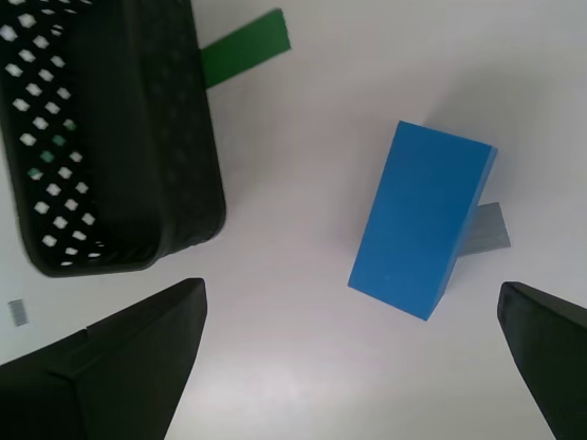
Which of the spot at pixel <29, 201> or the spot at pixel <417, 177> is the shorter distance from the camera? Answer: spot at pixel <417, 177>
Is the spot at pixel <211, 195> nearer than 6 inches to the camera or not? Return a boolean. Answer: false
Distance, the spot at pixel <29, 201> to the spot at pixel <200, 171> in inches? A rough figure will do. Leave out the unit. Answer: 5
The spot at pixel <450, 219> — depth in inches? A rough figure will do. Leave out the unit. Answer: 7
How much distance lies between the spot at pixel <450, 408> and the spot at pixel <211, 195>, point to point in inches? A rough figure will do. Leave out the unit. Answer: 7
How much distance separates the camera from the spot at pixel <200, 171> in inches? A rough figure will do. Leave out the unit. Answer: 10
